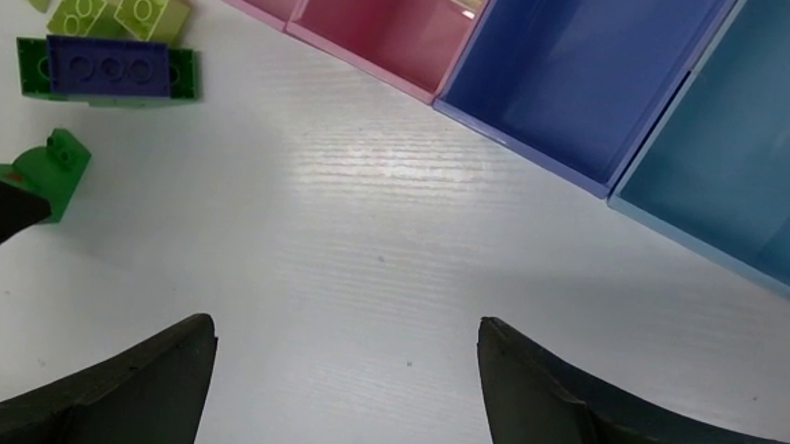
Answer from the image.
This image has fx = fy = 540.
Input: Is the dark blue lego at [86, 66] narrow enough to fit between fingers with a 0.5in opening?
Output: No.
Input: How do I get the dark blue lego at [86, 66] to the location of the green brick at [84, 14]? Answer in camera directions: left/right, up/down, forward/back. [inches]
Output: 0.8in left / 1.8in up / 1.5in forward.
Input: With the gripper camera fixed, should the green lego at [151, 11] be shifted right or left to centre it horizontally?
Output: Right.
